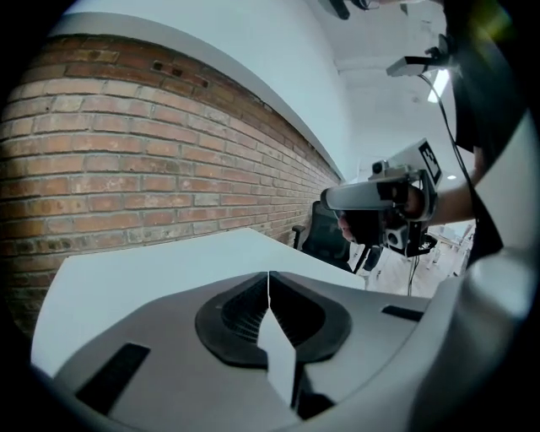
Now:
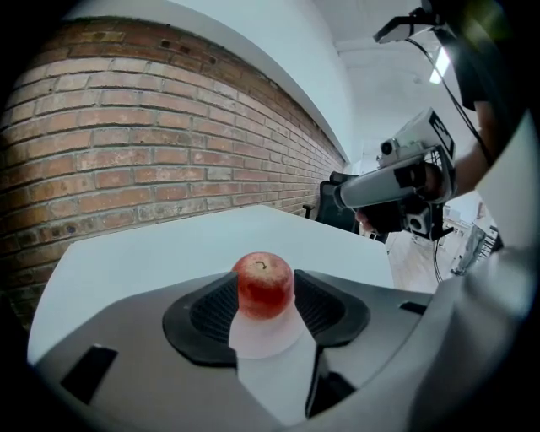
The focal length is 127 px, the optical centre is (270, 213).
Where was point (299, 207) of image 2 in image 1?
[290, 228]
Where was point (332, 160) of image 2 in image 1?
[327, 179]
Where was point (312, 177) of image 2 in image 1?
[305, 197]
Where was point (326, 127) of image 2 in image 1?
[321, 148]
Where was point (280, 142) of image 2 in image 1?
[271, 165]
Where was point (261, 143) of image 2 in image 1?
[252, 167]
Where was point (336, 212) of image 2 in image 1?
[327, 232]
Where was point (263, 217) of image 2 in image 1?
[247, 244]
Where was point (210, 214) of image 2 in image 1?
[196, 238]
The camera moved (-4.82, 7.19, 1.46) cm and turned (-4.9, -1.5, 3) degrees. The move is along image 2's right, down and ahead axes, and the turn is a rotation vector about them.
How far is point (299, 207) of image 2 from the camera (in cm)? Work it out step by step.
In image 1: (290, 228)
Lens distortion: small
Without the rotation = (290, 228) rotated by (4.9, 1.5, -3) degrees = (294, 216)
Shift in y = 216 - 207 = 9 px, too small to triangulate
Depth by eye ≈ 111.8 cm
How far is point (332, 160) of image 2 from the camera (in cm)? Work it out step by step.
In image 1: (327, 179)
Lens distortion: too large to triangulate
Depth by eye ≈ 167.0 cm
